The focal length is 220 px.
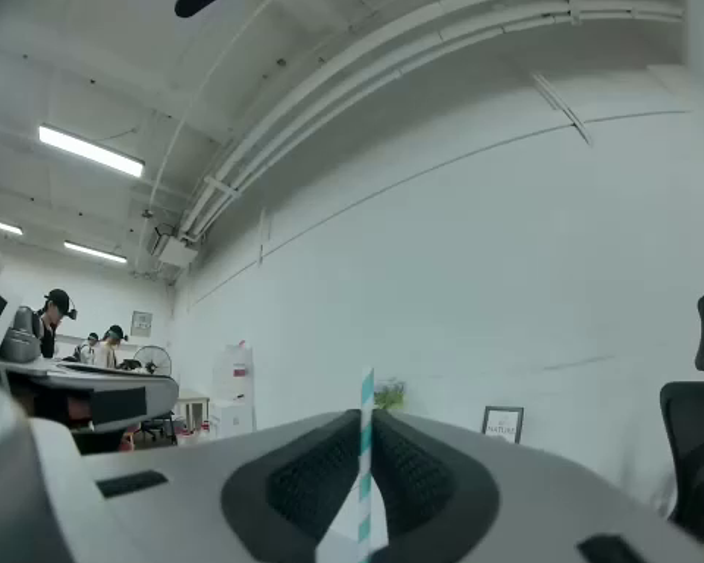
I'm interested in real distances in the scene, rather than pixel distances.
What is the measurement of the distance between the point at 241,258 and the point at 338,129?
1803 mm

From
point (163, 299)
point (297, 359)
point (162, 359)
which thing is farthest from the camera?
point (163, 299)

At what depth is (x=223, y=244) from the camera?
317.5cm

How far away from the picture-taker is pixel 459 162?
113.5 cm

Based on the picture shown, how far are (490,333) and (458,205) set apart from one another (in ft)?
2.204

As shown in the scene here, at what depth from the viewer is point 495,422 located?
65.6 cm

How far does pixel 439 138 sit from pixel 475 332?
1.228 m

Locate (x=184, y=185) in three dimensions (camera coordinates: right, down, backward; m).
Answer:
(-2.883, -1.696, -3.216)

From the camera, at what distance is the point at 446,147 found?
1.216m

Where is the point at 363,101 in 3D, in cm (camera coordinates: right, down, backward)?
(9.1, -184.9, -196.3)

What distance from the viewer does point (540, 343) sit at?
68.9 cm

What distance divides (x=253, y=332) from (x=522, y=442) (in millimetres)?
2136

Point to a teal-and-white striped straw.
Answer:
[364,500]

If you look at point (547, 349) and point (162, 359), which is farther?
point (162, 359)

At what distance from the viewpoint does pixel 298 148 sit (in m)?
2.474

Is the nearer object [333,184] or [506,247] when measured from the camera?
[506,247]

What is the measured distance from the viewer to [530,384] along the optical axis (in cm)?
66.6

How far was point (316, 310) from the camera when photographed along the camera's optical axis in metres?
1.514
